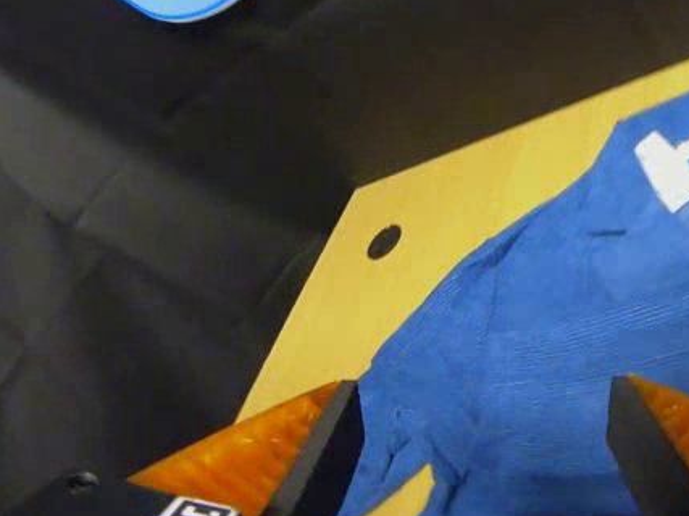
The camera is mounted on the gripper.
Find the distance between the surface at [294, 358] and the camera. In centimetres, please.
Estimated at 62.8 cm.
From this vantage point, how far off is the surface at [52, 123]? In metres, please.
I'd estimate 0.760 m.
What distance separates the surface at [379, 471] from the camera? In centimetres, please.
Maybe 40.8 cm.
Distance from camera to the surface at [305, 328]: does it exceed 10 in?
yes
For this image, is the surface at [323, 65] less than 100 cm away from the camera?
yes
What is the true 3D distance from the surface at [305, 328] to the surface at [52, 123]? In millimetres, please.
Somewhere around 582 mm.
